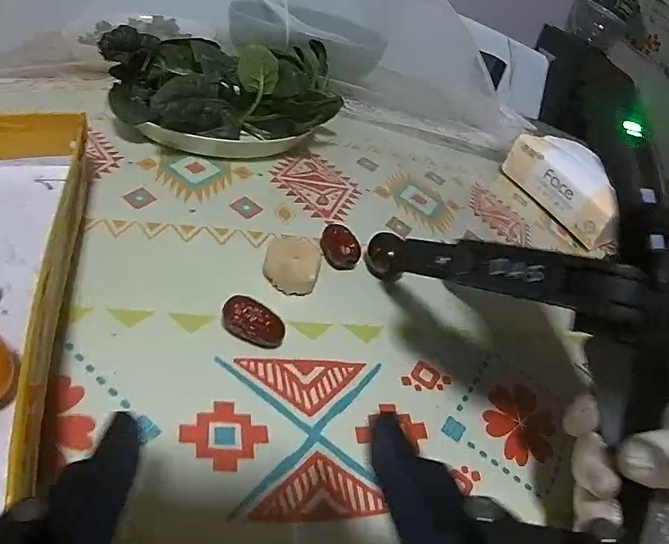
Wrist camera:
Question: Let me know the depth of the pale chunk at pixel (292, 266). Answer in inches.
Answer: 9.4 inches

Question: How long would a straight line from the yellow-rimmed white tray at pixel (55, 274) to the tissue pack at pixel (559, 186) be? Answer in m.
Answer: 0.460 meters

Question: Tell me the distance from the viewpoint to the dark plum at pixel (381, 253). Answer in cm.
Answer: 27.1 centimeters

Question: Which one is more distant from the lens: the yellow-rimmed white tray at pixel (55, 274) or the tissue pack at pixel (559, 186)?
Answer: The tissue pack

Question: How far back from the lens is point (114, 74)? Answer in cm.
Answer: 32.0 centimeters

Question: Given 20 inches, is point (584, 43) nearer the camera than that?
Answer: Nope

